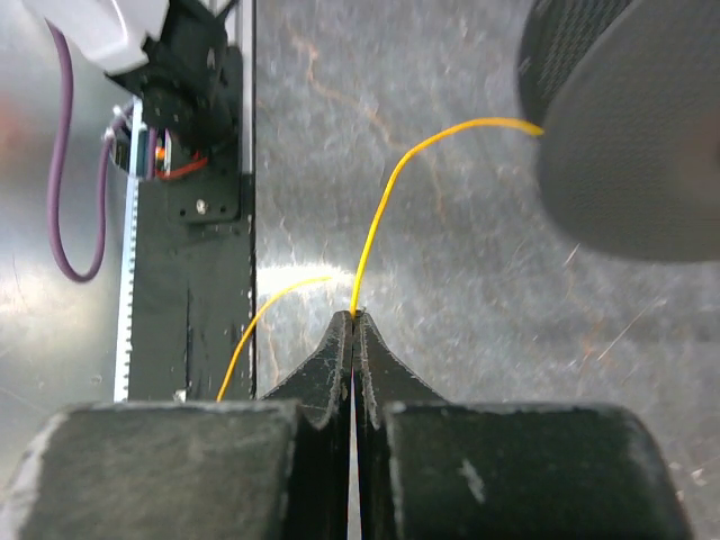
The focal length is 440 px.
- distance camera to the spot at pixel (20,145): 46.0 cm
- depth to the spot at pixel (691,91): 15.0 cm
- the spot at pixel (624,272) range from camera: 40.2 cm
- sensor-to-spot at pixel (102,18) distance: 27.3 cm
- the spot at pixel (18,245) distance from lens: 43.5 cm
